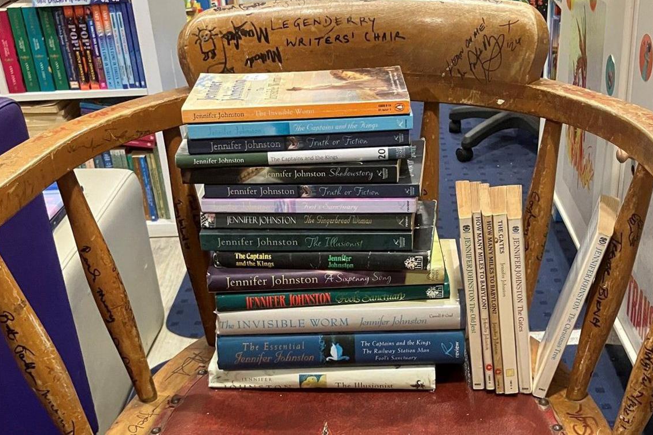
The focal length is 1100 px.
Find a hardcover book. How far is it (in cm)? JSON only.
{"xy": [338, 350], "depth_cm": 100.6}
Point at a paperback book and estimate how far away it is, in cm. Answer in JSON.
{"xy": [297, 95], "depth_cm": 97.6}
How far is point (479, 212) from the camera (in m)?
0.96
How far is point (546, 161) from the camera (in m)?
1.03
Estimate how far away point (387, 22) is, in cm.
103.2
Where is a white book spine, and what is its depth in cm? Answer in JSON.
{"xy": [343, 318], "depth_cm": 100.1}
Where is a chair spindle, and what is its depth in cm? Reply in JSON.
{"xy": [610, 281], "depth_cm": 95.5}
